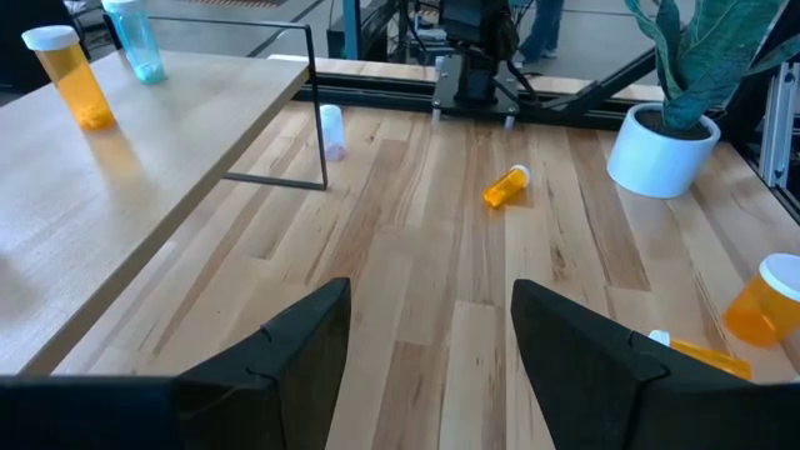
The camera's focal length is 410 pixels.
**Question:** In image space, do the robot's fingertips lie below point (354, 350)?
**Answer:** No.

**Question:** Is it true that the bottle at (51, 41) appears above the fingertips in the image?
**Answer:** Yes.

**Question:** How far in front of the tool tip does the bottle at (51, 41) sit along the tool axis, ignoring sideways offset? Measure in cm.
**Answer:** About 17.6 centimeters.

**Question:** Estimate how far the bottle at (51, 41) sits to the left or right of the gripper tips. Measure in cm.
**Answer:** Left: 22.9 centimeters.

